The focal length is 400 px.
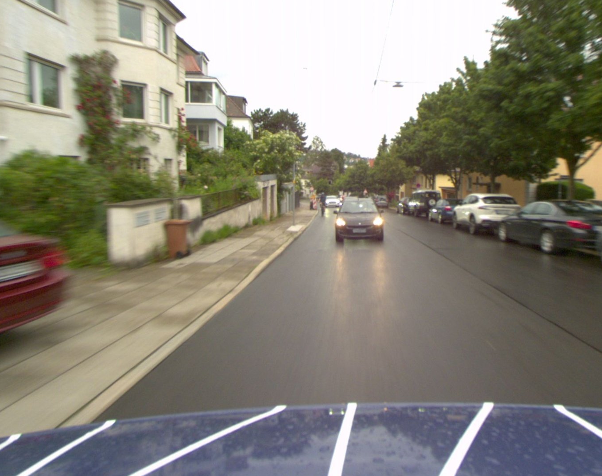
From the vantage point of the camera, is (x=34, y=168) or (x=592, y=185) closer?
(x=34, y=168)

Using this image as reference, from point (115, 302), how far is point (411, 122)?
33.3 metres

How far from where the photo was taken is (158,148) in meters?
17.2

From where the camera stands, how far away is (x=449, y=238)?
1483 cm

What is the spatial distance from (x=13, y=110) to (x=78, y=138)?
9.07 feet

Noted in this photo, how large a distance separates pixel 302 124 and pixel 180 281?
174 ft

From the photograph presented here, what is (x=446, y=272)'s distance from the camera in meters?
8.51

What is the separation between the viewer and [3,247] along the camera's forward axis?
4.70 metres

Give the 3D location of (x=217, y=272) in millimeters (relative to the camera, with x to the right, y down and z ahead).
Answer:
(-1718, 699, 9126)

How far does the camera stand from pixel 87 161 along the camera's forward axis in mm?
15300

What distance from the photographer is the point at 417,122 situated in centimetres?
3258

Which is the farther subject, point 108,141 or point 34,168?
point 108,141

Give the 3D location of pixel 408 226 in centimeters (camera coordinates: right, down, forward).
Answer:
(570, -63, 2040)

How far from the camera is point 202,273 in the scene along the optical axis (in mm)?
9011

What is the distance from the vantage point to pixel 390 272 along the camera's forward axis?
28.7 ft

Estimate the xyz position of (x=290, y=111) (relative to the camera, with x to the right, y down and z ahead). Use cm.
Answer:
(-112, -1860, 5820)

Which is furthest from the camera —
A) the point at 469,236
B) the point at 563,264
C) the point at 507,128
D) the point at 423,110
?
the point at 423,110

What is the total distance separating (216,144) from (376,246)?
67.2ft

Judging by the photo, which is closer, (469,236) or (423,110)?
(469,236)

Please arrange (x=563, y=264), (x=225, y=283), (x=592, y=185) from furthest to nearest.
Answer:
(x=592, y=185), (x=563, y=264), (x=225, y=283)

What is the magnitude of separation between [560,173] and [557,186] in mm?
2980

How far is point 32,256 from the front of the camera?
433cm

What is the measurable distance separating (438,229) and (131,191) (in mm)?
13198
